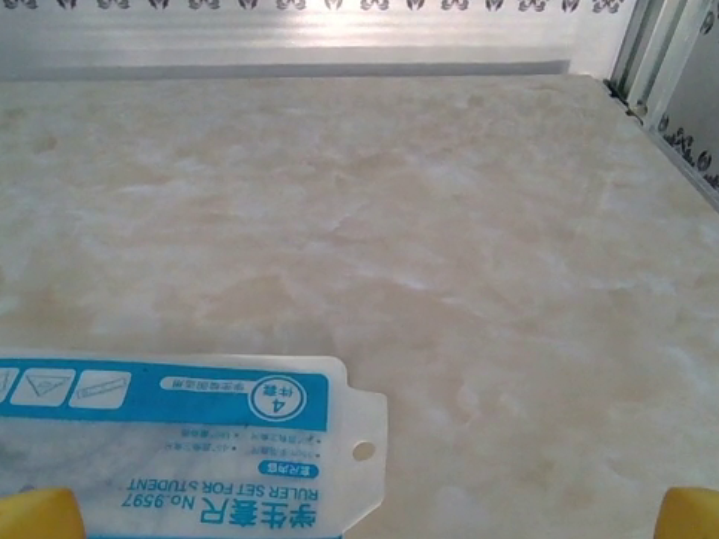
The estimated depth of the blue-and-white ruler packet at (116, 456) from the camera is 7.5 inches.
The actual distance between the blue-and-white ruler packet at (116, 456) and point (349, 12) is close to 13.7 inches.
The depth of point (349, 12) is 16.8 inches.
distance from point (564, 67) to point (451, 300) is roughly 12.0 inches
